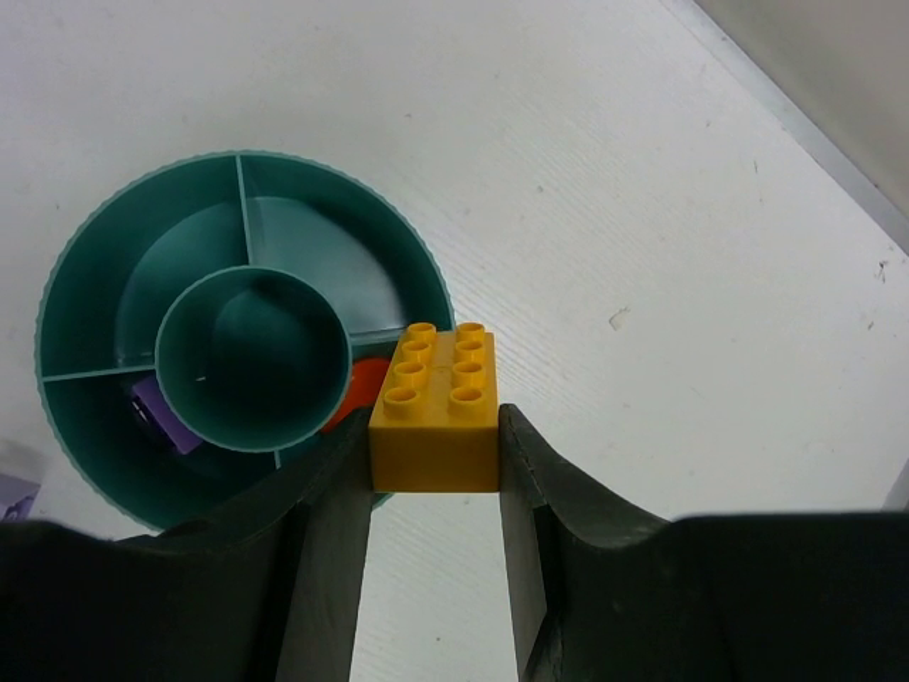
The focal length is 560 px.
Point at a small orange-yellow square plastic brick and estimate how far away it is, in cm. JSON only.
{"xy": [433, 425], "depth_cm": 13.2}
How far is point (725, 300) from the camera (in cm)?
37.1
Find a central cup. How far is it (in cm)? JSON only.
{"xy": [250, 347], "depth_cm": 26.3}
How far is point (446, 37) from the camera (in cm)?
31.4
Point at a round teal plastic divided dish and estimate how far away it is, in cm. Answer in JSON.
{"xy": [216, 228], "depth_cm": 26.3}
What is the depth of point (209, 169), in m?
0.21
